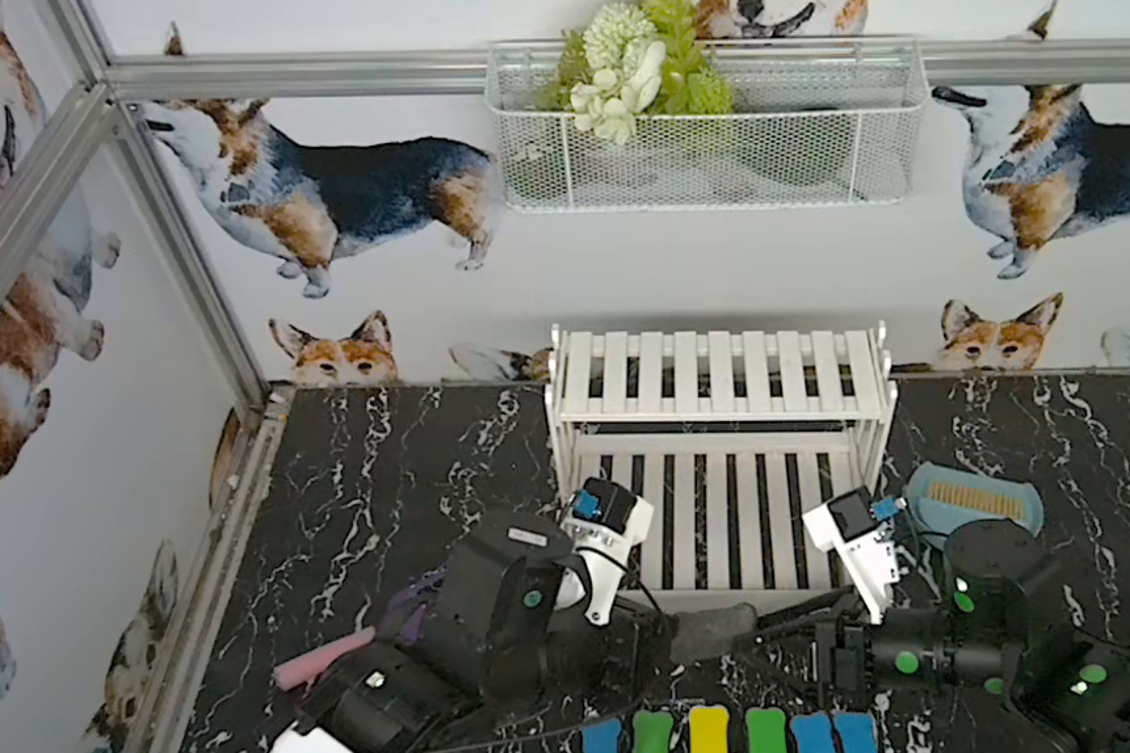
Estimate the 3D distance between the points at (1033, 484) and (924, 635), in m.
0.525
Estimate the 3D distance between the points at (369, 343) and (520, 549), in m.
0.770
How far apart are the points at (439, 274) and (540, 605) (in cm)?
68.5
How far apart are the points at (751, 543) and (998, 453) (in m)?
0.408
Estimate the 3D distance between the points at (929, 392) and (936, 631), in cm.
62.5
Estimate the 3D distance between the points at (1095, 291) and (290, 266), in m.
0.960
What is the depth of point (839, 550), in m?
0.687
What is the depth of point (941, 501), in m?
1.107
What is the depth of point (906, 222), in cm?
112.0
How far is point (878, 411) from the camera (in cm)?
83.2
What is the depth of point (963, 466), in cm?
116.1
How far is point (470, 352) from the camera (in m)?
1.250
